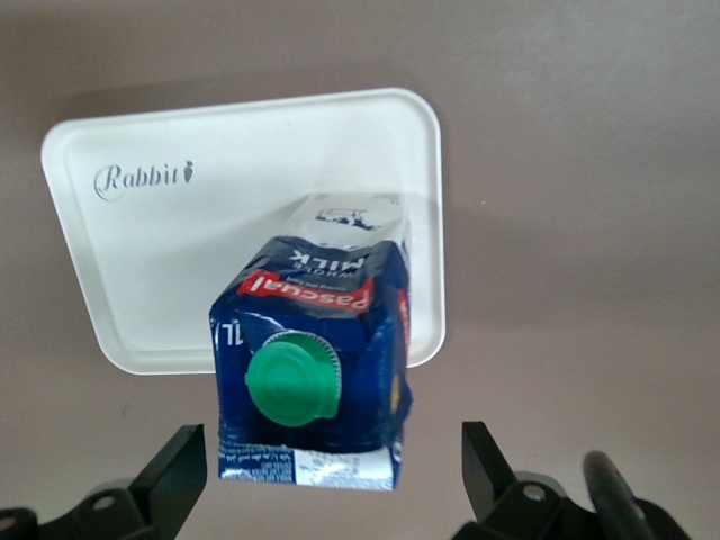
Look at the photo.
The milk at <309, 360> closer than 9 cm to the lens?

No

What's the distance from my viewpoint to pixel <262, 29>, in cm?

30 cm

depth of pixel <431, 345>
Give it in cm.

36 cm

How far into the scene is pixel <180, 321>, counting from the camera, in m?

0.38 m

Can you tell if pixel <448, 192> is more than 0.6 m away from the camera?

No

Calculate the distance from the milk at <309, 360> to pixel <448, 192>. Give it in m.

0.22 m

